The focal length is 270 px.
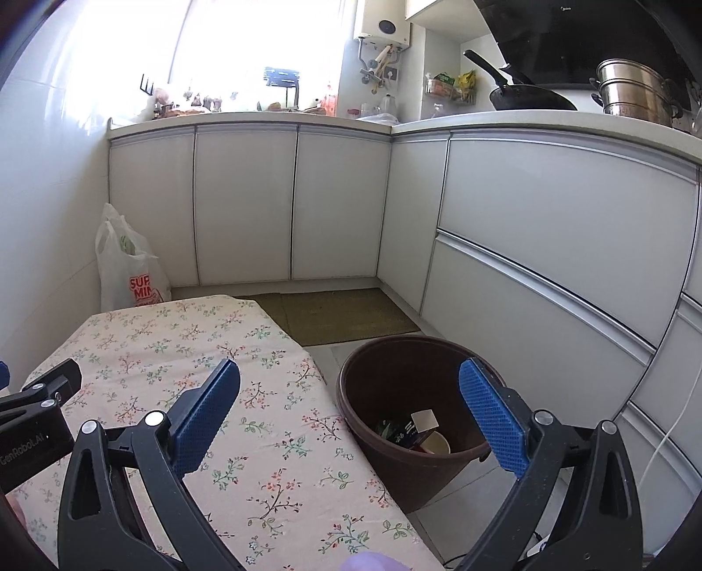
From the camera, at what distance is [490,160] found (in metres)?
0.578

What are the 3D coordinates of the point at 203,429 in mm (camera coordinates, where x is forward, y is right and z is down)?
(72, -50, 48)

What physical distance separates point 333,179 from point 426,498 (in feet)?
3.492

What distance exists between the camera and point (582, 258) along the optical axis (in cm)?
37.7

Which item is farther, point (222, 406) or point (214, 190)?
point (214, 190)

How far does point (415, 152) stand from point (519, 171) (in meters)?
0.478

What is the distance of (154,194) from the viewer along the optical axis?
2.600 feet

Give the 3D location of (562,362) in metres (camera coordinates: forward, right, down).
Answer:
(0.420, 0.441, 0.157)

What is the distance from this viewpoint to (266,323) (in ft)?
1.699

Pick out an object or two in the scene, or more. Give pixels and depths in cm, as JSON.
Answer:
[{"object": "brown bin", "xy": [395, 466], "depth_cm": 27.1}, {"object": "cabinets", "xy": [549, 246], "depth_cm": 45.5}]

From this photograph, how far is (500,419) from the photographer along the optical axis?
71 mm

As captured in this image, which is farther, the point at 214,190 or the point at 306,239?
the point at 306,239

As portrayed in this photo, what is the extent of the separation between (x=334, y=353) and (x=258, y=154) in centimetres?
77.1

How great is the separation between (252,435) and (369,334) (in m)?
0.717

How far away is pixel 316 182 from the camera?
101.2 cm

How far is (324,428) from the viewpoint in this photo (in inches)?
12.06

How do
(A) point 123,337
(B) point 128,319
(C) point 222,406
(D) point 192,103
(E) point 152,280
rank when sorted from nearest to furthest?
(C) point 222,406 < (A) point 123,337 < (B) point 128,319 < (E) point 152,280 < (D) point 192,103

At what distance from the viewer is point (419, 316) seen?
102.8 cm
